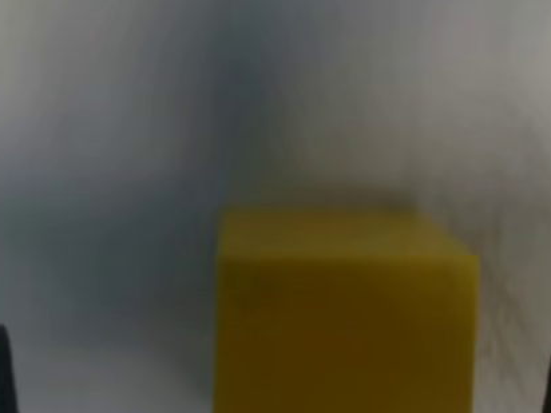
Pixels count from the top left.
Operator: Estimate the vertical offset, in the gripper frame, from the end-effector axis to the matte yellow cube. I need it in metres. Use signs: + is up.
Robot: 0.007
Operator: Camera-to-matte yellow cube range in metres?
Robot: 0.122
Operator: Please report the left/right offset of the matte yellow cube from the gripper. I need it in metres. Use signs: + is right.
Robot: 0.009
